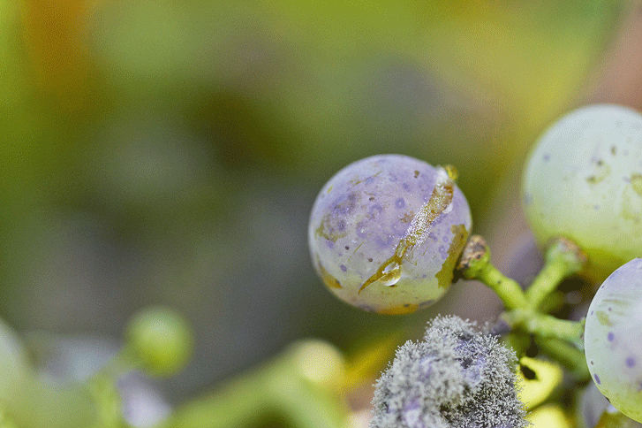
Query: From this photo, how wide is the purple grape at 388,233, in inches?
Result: 0.5 in
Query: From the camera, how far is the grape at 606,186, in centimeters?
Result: 6.0 cm
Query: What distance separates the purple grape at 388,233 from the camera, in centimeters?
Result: 5.3 cm
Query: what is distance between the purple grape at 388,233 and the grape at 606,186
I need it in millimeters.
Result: 22 mm
